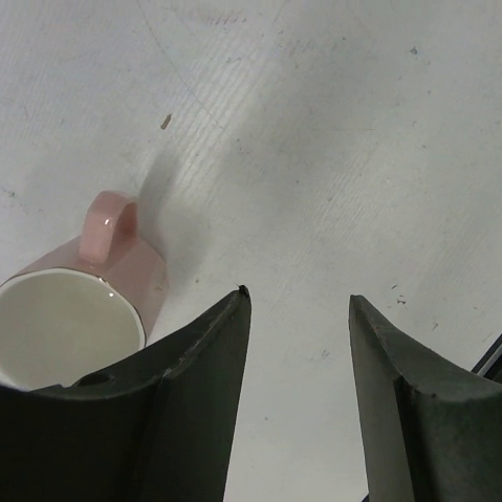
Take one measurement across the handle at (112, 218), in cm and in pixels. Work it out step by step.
Real span ≈ 3.9 cm
Edges: (102, 263), (119, 193)
Span in the image = √((119 - 102)² + (263 - 193)²) = 72 px
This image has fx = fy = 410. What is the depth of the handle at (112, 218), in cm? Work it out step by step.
Depth = focal length × real span / span in the image = 410 × 3.9 / 72 = 22.2 cm
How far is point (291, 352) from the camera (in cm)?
36.7
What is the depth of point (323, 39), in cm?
28.6
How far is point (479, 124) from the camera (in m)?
0.32
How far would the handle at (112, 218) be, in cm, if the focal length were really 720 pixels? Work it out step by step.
Depth = focal length × real span / span in the image = 720 × 3.9 / 72 = 39.0 cm
